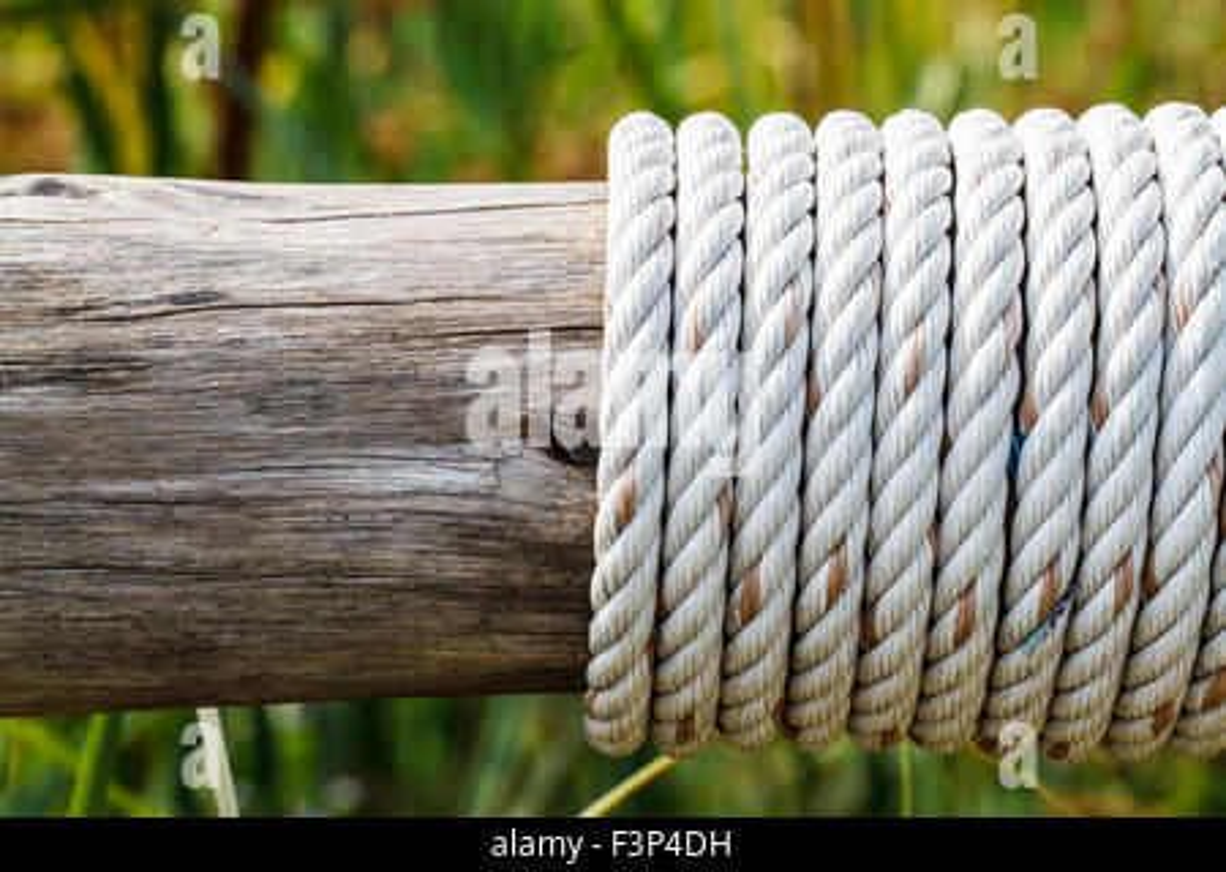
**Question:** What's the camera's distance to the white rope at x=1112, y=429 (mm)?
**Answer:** Approx. 448mm.

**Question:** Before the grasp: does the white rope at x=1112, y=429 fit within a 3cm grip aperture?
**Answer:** Yes.

